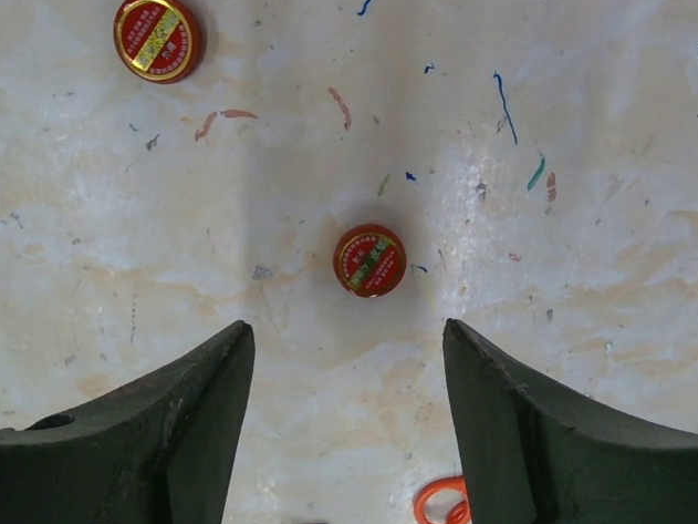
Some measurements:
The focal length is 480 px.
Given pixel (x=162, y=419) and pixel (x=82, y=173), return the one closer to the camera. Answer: Looks like pixel (x=162, y=419).
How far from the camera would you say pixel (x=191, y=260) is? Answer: I'd estimate 17.6 centimeters.
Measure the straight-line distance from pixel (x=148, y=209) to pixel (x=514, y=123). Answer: Best guess: 13.0 centimeters.
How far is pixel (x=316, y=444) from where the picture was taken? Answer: I'd estimate 20.1 centimeters.
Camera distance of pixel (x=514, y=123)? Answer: 16.0 centimeters.
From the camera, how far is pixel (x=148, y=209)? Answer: 17.1 centimeters from the camera.
